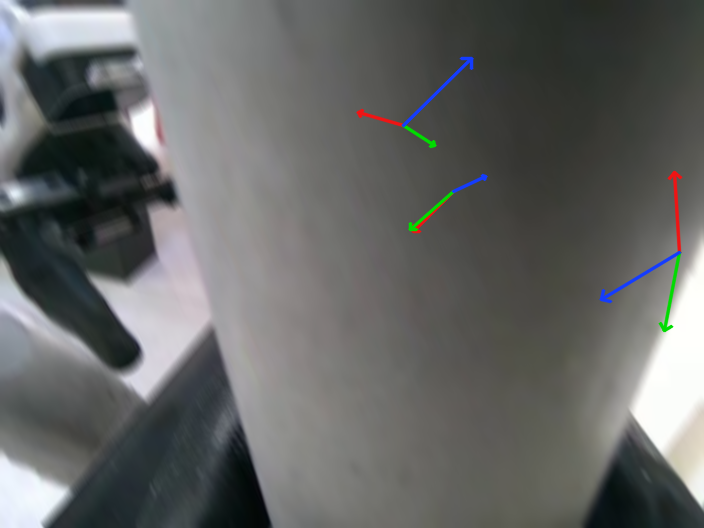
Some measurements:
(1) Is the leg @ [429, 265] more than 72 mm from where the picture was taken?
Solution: no
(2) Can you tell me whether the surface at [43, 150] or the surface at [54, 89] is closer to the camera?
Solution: the surface at [54, 89]
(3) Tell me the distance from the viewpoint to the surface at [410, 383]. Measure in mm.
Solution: approx. 51 mm
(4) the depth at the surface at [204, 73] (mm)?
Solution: approx. 43 mm
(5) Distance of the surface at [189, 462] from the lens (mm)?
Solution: approx. 62 mm
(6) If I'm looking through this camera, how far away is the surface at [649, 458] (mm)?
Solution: approx. 67 mm
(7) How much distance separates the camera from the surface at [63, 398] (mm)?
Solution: approx. 315 mm
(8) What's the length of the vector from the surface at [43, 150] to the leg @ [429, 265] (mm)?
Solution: approx. 183 mm
